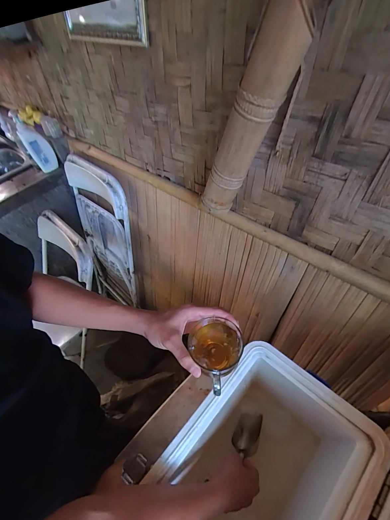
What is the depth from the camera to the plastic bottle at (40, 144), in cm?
107.3
